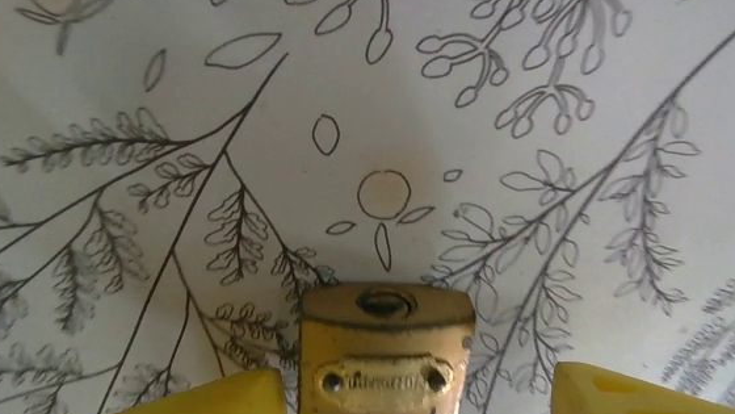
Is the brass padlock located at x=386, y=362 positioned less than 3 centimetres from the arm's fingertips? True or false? true
